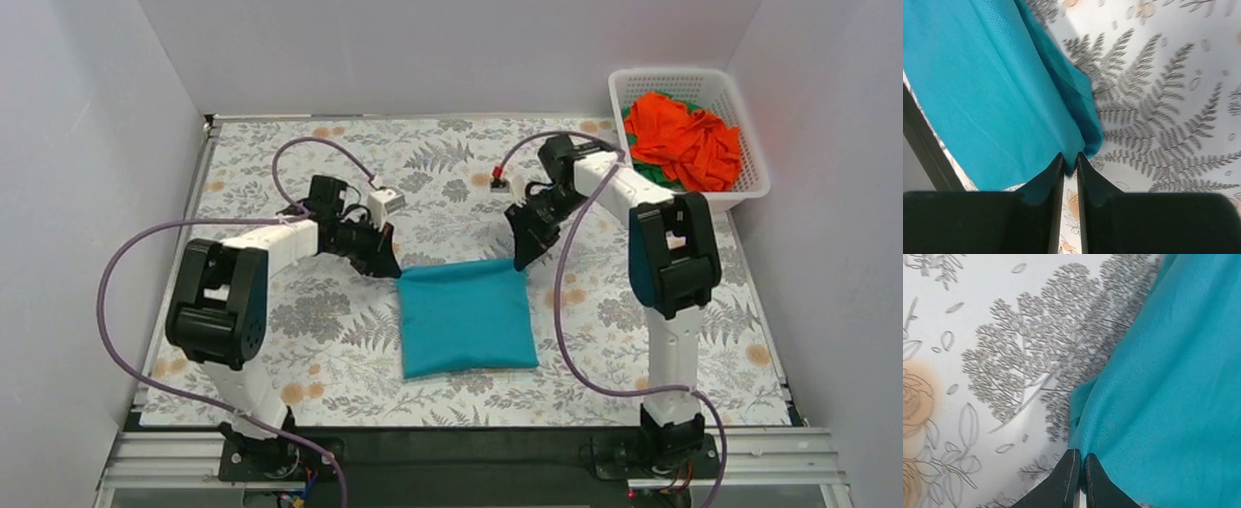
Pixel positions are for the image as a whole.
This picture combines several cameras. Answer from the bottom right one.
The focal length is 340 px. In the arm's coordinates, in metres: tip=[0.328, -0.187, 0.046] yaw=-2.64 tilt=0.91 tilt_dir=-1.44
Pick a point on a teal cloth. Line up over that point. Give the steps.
Teal cloth: pixel (1227, 364)
Where the gripper would land: (1056, 449)
Error right in the picture ≈ 0.104 m
Error up in the picture ≈ 0.049 m
Picture right, in the arm's axes = (cos(yaw), sin(yaw)) = (cos(-2.64), sin(-2.64)) = (-0.877, -0.481)
Picture up, in the arm's axes = (-sin(yaw), cos(yaw)) = (0.481, -0.877)
Move = error right · picture right + error up · picture up = 0.104 · (-0.877, -0.481) + 0.049 · (0.481, -0.877) = (-0.068, -0.093) m
Goal = tip + move = (0.328, -0.187) + (-0.068, -0.093) = (0.260, -0.280) m
Length of the move = √((-0.068)² + (-0.093)²) = 0.115 m
Lined up before the move (within 0.02 m)? 0.115 ≥ 0.02, so no
